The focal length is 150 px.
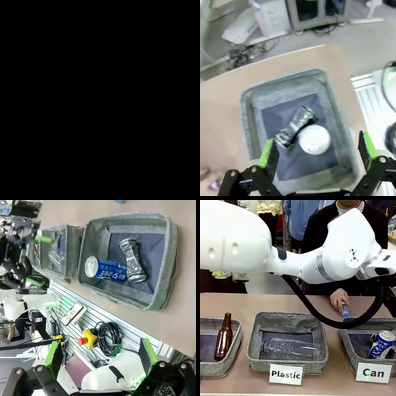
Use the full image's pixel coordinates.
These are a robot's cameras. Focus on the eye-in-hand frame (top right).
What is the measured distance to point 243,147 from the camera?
38.9cm

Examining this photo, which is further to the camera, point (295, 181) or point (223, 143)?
point (223, 143)

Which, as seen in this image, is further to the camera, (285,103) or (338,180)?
(285,103)

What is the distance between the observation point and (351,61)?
135.9 centimetres

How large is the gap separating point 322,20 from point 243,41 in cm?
95.5

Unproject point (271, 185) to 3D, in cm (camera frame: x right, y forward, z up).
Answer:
(-1.8, 8.2, -5.5)

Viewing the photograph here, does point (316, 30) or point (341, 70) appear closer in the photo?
point (341, 70)

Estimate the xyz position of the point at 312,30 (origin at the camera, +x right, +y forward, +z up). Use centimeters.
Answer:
(15.8, 155.1, 75.9)

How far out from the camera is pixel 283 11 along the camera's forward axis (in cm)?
132.6

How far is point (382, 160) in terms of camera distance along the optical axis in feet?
0.272

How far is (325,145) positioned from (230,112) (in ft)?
1.051

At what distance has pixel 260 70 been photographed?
1.489 ft

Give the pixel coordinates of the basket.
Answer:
(330, 95)

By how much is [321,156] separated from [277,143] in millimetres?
121

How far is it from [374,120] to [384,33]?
4.816 ft

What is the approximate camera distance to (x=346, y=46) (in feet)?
4.668

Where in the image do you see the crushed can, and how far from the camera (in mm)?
(294,127), 345 mm

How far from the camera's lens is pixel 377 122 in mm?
494

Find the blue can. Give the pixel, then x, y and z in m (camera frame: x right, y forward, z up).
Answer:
(314, 140), at (0.026, 0.239, -0.070)

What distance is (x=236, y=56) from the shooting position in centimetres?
159.4
